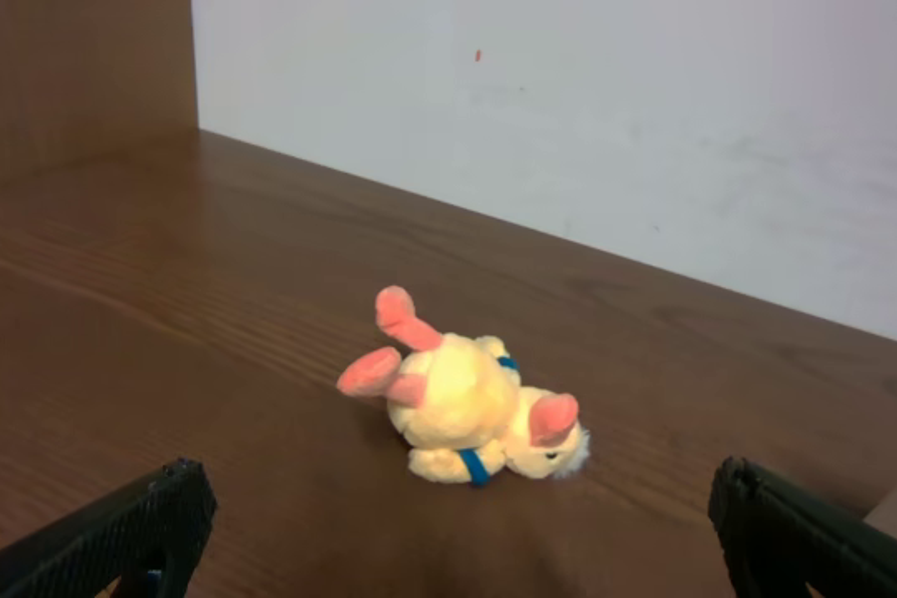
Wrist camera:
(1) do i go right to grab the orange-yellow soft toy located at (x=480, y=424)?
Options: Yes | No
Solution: Yes
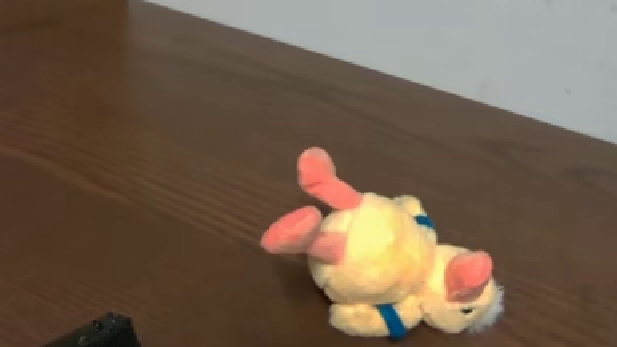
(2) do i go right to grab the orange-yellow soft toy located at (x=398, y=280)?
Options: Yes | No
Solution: Yes
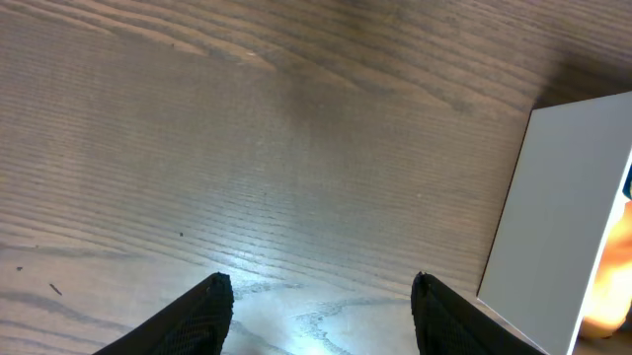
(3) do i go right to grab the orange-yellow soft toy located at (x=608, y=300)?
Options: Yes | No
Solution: Yes
